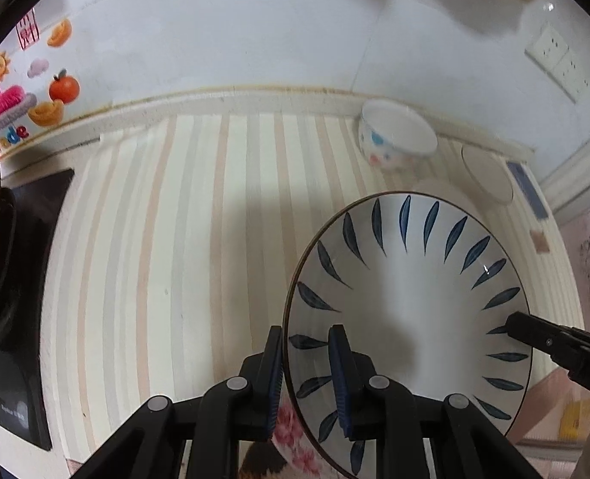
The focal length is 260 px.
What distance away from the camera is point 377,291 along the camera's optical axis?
0.150 metres

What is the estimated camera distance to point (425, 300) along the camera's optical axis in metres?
0.153

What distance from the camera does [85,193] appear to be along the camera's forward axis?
281mm

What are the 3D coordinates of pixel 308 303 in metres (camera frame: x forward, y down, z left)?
(0.132, 0.032, -0.007)

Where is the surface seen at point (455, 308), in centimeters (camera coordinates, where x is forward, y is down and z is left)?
(15.2, 4.5, -11.0)

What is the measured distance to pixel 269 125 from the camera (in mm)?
360

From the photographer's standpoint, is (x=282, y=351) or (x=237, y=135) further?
(x=237, y=135)

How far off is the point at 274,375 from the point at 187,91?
1.279 ft

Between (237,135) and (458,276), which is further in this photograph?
(237,135)

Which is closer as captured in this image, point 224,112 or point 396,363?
point 396,363

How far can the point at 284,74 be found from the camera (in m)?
0.326

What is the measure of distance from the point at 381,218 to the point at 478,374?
0.427 feet

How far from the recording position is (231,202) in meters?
0.297

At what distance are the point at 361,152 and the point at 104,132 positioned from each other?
0.413 m

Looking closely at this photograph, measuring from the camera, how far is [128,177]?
29.7 centimetres

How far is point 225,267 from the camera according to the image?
0.263 meters

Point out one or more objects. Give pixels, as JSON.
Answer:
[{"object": "floral-sided bowl", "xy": [299, 436]}, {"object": "tiled wall", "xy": [260, 38]}]

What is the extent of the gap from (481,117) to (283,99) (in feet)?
1.284
